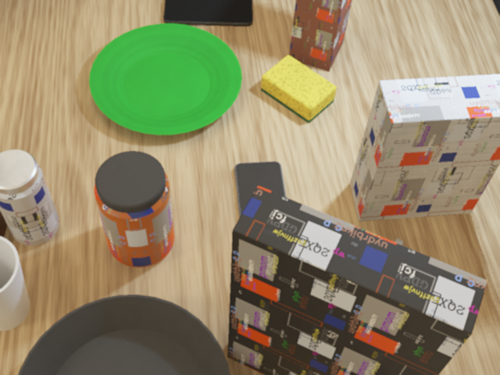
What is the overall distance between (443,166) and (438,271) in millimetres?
316

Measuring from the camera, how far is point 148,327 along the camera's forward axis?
0.821m

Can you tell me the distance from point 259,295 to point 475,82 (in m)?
0.377

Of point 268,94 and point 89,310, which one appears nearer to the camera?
point 89,310

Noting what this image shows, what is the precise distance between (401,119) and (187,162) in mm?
342

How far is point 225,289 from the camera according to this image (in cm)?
86.3

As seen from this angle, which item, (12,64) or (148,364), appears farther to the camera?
(12,64)

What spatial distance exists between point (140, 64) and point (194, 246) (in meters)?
0.343

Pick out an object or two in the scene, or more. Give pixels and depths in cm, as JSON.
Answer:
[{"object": "jar", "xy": [135, 208], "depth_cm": 76.0}, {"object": "sponge", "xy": [298, 88], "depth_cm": 101.8}]

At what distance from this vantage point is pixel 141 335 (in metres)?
0.819

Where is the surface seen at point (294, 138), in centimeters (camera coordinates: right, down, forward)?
(6.7, -7.3, 100.7)

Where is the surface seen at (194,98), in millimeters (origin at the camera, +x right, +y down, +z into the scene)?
(-86, -137, 1038)

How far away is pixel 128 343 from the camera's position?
813 millimetres

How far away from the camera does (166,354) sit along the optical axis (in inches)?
31.77

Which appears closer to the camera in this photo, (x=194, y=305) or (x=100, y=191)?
(x=100, y=191)

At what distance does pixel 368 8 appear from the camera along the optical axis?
1.178 m

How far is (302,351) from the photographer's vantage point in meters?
0.695

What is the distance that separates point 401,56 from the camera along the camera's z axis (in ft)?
3.658
